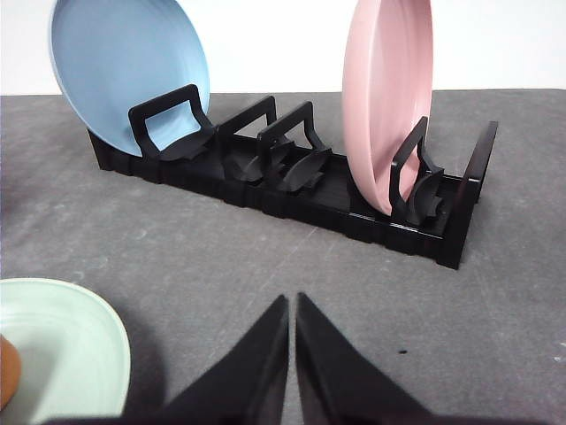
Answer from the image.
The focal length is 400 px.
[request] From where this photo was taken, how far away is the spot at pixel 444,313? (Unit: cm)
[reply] 27.3
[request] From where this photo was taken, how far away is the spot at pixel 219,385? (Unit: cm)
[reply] 7.5
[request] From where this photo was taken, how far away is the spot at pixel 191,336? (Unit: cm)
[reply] 26.3
